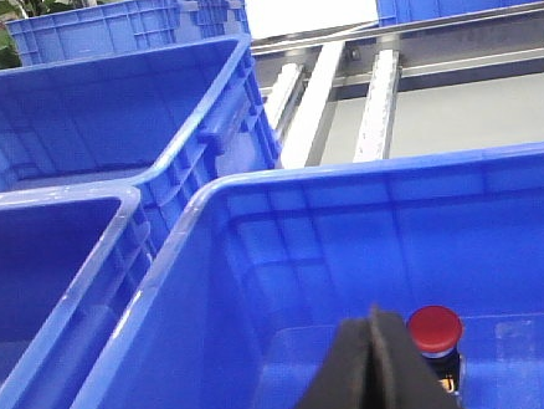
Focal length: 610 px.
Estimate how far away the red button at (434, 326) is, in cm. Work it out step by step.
Physical size ≈ 3.4 cm
Opposite edges: (434, 306), (434, 352)
Apparent size = 352 − 306 = 46 px
Depth = focal length × physical size ÷ apparent size = 610 × 3.4 ÷ 46 = 45.1 cm
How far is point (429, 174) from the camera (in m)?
0.44
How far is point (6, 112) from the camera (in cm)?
84.2
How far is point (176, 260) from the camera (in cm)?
40.3
